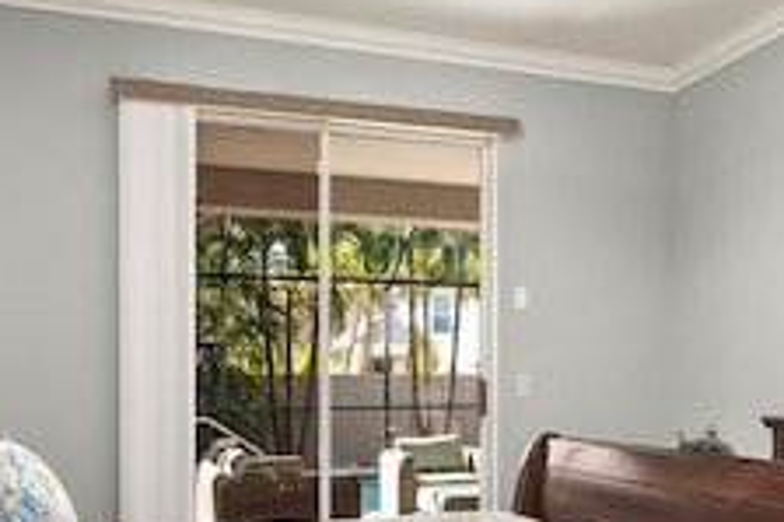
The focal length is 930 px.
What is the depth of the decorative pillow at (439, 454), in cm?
490.6
